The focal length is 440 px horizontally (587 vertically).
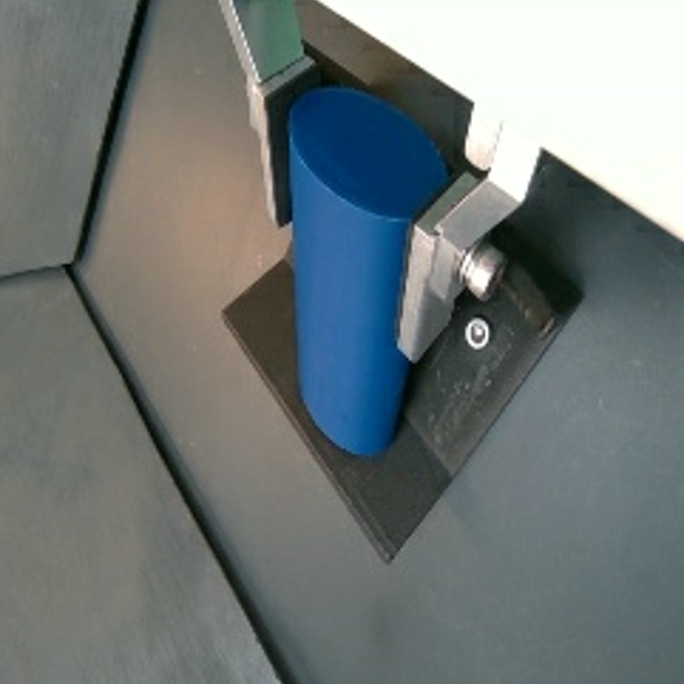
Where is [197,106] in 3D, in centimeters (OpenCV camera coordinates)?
(-8.9, -10.9, 27.0)

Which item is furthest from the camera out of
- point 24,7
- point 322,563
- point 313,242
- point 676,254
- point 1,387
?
point 1,387

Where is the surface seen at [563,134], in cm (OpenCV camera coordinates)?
(3.2, -2.3, 6.5)

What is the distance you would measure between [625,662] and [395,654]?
0.337ft

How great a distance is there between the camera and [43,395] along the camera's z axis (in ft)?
1.05

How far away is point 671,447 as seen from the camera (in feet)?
0.52

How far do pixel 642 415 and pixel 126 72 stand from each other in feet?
1.11

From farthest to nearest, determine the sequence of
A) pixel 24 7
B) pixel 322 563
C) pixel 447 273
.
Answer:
pixel 24 7 > pixel 322 563 > pixel 447 273

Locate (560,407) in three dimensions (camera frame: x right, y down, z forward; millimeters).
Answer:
(87, 19, 177)

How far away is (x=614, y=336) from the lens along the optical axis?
16.5 centimetres

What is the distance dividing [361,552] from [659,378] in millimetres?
146

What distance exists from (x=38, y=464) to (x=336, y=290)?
280mm

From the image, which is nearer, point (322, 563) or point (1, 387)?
point (322, 563)

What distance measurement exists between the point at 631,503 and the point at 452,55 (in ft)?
0.50

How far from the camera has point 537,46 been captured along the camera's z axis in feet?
0.20

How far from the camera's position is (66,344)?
0.34 m

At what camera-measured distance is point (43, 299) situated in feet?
1.15

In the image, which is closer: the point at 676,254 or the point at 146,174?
the point at 676,254

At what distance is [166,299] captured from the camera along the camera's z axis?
30.2 cm

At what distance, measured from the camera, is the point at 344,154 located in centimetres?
12.2

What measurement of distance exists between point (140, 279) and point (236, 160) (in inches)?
4.42

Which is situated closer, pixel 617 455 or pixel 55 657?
pixel 617 455

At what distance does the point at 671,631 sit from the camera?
0.16 meters
